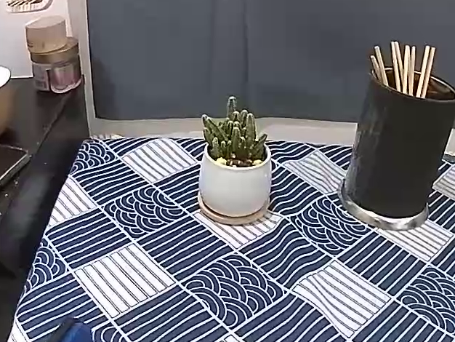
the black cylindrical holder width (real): 0.099 meters
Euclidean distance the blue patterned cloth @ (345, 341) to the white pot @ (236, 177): 0.192 meters
